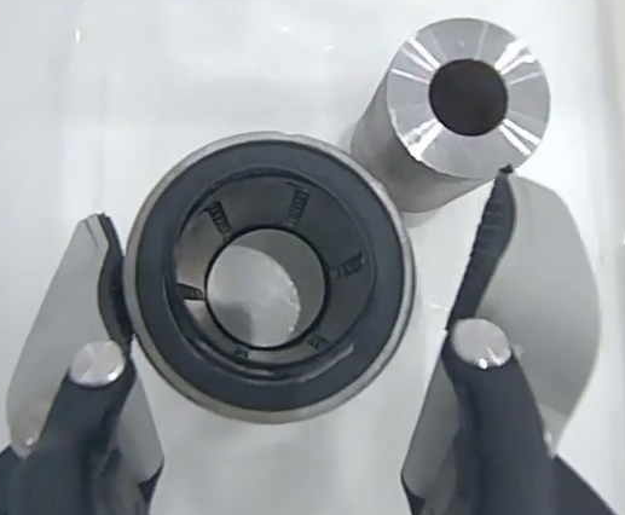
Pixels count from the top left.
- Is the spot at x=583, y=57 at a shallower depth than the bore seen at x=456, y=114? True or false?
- False
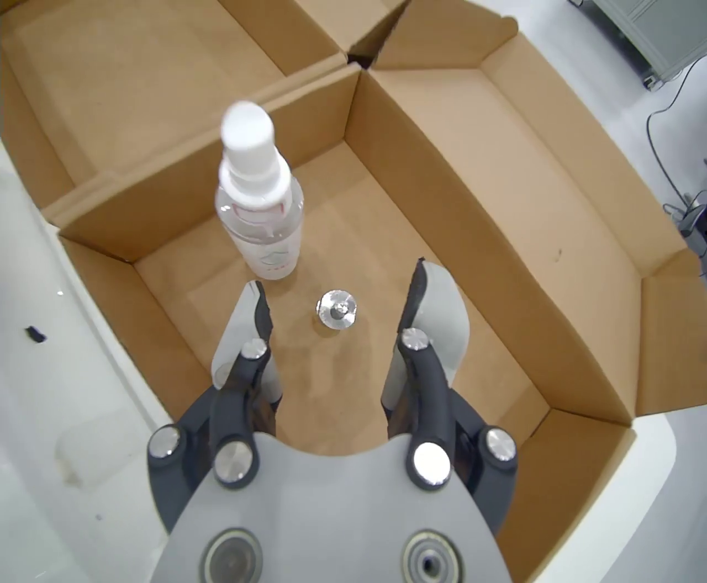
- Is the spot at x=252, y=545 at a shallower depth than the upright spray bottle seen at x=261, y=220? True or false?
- True
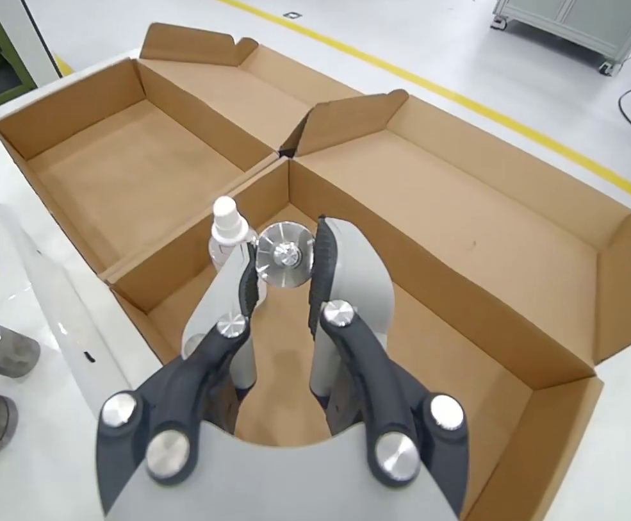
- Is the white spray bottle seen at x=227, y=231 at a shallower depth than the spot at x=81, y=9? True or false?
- True
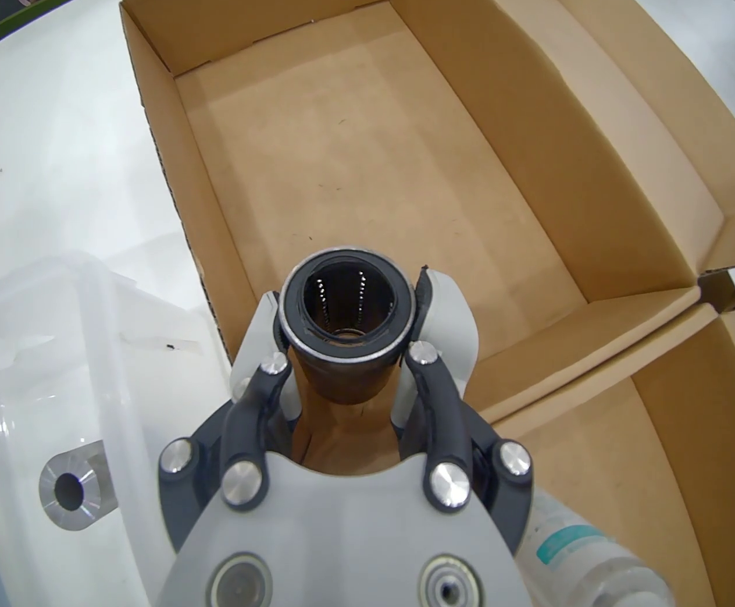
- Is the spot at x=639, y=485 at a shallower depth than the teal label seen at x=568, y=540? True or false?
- False
